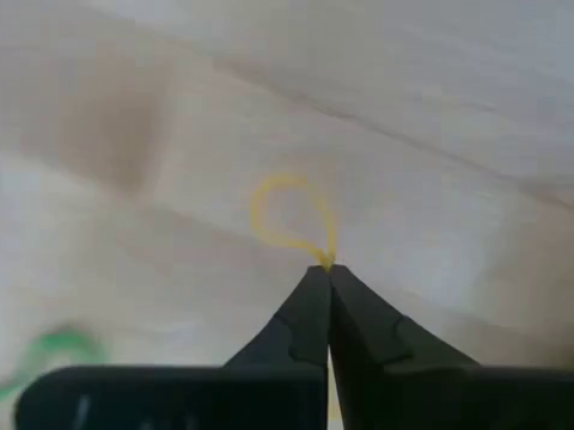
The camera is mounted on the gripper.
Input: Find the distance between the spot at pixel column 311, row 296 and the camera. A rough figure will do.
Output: 77mm
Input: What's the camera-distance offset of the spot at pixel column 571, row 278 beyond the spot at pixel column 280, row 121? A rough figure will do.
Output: 21mm
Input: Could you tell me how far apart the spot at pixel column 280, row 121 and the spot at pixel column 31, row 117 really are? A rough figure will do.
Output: 70mm
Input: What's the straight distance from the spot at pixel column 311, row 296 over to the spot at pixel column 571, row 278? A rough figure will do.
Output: 106mm
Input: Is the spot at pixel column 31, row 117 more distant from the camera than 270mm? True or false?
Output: false
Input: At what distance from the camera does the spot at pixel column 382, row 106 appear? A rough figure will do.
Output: 108mm
